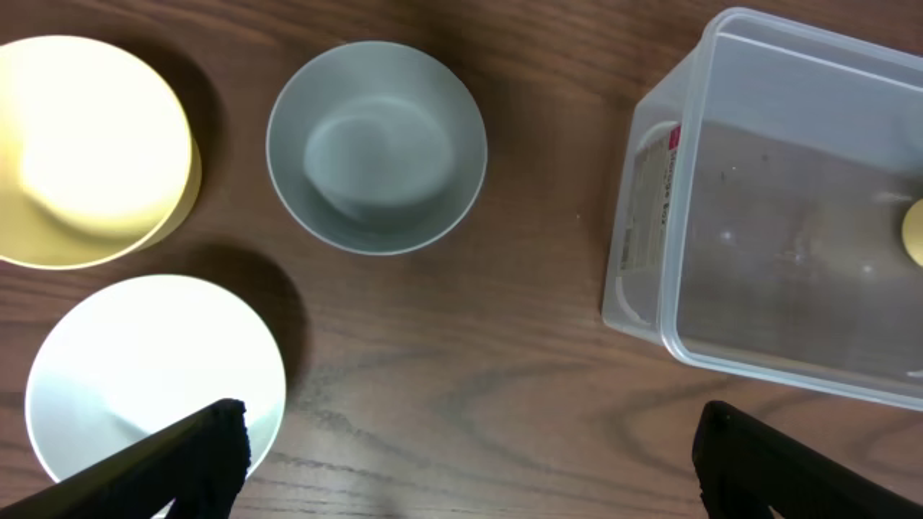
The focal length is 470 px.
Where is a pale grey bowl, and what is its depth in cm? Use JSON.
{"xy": [377, 137], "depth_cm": 30.1}
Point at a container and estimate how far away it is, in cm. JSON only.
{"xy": [765, 278], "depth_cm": 33.8}
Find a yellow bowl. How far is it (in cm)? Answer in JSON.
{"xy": [101, 170], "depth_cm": 27.6}
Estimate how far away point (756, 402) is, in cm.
33.1
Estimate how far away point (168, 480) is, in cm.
7.2
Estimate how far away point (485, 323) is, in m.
0.306
